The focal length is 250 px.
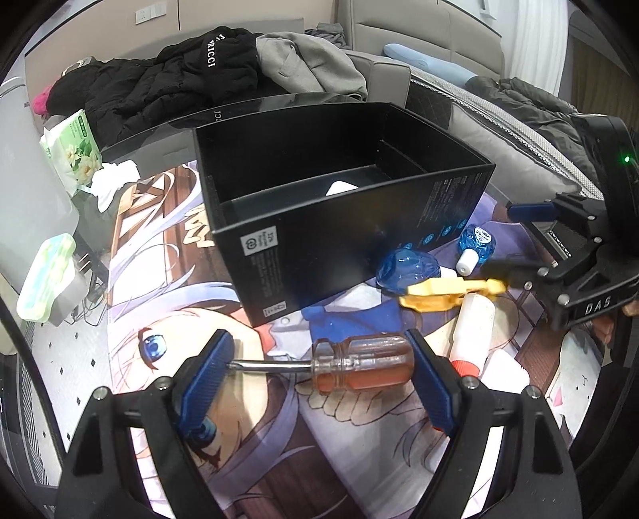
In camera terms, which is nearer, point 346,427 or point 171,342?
point 346,427

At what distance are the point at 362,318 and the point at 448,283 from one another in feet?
0.18

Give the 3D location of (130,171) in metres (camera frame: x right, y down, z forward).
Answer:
(-0.242, -0.122, 0.230)

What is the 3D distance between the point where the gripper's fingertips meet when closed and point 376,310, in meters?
0.04

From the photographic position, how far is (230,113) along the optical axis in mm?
375

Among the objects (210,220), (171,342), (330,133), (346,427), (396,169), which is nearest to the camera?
(210,220)

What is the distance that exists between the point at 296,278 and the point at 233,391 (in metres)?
0.07

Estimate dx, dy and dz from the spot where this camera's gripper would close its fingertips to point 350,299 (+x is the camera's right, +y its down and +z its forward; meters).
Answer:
(0.019, -0.015, 0.015)

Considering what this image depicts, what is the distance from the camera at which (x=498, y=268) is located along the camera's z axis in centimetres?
13.0

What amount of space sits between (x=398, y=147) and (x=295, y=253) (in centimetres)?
17.0

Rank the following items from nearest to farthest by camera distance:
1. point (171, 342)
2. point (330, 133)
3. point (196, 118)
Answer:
point (171, 342), point (330, 133), point (196, 118)

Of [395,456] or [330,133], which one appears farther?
[330,133]

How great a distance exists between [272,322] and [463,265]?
0.431 ft

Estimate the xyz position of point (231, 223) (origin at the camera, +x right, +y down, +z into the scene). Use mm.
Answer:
(-66, -32, 177)

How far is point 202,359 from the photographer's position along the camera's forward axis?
0.09 meters

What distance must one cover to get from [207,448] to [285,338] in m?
0.08

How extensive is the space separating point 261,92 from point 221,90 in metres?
0.16

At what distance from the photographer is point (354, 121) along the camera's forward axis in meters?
0.19

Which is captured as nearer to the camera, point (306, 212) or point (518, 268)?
point (306, 212)

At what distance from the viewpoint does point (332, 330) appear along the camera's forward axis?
0.436ft

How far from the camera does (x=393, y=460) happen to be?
88 mm

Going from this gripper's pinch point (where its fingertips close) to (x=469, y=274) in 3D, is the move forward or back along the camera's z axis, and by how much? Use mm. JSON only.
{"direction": "forward", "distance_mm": 28}

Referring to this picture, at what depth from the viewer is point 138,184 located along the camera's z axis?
0.22m

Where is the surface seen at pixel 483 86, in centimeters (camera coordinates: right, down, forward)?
(78.8, -85.1, 72.6)

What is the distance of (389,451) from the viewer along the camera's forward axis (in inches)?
3.61

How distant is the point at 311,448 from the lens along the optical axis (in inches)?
3.67

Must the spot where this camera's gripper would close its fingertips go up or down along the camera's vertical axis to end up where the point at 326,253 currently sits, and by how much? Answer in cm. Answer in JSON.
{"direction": "up", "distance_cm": 4.0}
